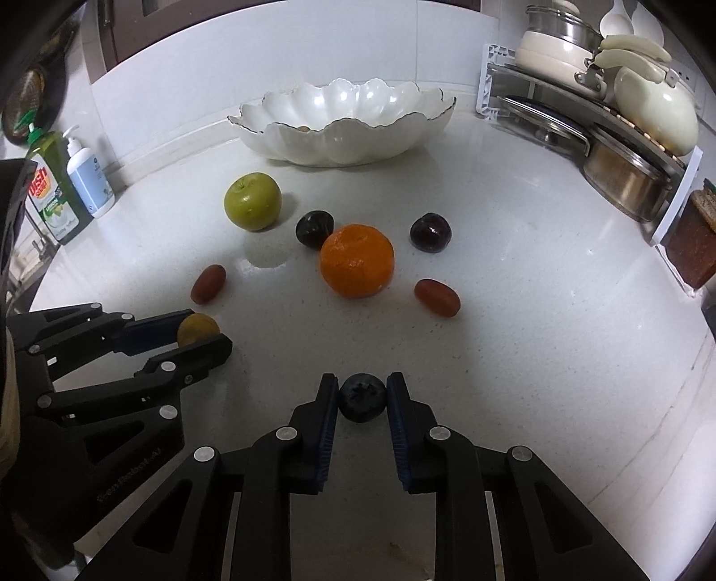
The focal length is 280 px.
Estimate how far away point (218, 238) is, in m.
0.22
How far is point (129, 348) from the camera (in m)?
0.11
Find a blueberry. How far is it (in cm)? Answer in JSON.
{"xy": [361, 397], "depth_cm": 11.1}
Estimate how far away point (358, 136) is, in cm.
21.1
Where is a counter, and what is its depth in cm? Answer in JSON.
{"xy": [515, 340], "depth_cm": 15.0}
